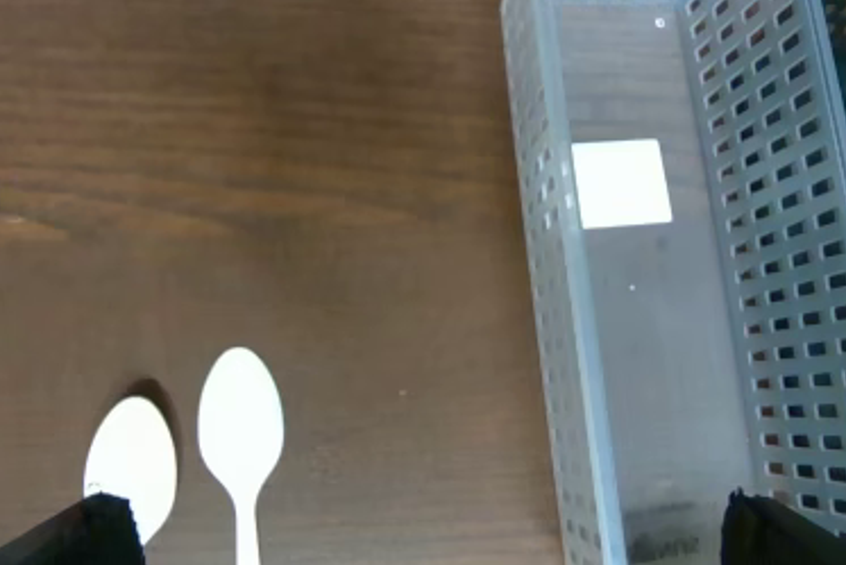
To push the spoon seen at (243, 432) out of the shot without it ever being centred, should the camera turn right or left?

Right.

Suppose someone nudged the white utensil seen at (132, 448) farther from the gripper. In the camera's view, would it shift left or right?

Left.

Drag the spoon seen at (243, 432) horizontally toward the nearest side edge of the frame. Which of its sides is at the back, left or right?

Right.

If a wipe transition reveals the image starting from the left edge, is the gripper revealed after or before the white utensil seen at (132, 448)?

After.

